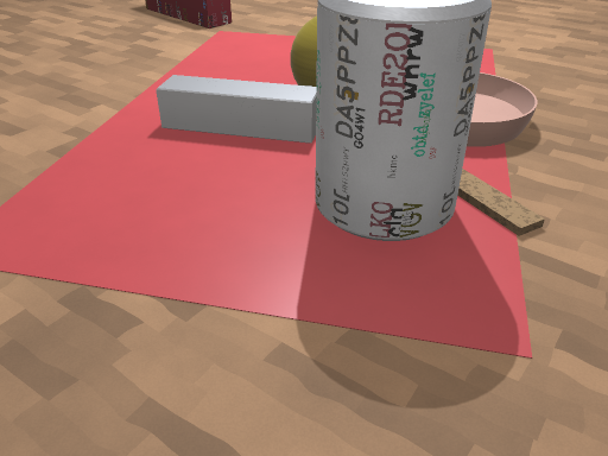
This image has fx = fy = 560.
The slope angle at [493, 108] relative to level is 0°.
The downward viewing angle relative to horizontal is 35°.
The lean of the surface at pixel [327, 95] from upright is 0°.
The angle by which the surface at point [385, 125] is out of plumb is 0°.
